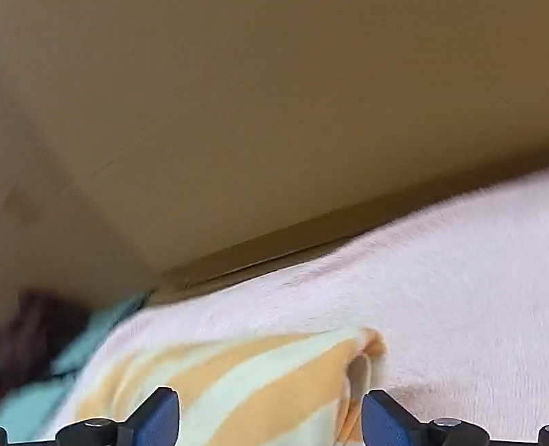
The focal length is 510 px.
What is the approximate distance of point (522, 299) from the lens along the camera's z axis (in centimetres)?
24.4

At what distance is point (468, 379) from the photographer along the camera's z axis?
0.22 metres

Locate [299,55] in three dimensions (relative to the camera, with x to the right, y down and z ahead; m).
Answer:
(0.017, -0.116, 0.340)

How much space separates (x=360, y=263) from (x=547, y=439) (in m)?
0.29

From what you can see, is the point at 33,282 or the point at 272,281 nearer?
the point at 272,281

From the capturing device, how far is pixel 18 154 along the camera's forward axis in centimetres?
53.1

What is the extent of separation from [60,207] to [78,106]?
0.17m

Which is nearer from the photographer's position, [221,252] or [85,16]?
[85,16]

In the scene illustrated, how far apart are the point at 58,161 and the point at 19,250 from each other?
9.05 inches

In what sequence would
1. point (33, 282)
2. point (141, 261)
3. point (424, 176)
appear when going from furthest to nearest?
point (33, 282), point (141, 261), point (424, 176)

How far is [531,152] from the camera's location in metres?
0.32

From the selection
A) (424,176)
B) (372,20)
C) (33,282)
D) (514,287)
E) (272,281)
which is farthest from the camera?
(33,282)

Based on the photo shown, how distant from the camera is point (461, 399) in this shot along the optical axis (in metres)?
0.22

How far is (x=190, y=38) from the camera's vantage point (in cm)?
35.9

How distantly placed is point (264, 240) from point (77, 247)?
0.27 metres

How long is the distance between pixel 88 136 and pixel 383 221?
278 mm

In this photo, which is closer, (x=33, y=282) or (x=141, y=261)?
(x=141, y=261)

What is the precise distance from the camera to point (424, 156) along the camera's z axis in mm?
356

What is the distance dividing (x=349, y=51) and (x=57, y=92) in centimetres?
27.5

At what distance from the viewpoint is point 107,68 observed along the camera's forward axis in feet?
1.31

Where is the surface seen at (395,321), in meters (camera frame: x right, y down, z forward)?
(0.072, 0.058, 0.295)

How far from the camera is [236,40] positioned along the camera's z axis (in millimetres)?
348

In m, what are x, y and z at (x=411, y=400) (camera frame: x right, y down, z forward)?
(0.068, 0.086, 0.235)
